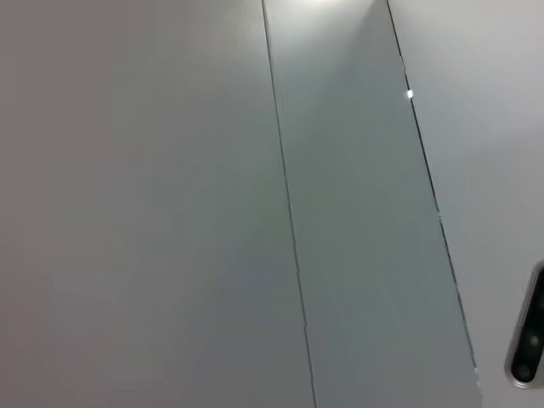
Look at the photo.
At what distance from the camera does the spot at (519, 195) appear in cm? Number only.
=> 79.7
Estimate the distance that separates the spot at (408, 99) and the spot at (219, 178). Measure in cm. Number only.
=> 54.6
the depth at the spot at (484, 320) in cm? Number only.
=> 80.8
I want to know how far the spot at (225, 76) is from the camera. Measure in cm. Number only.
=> 60.0
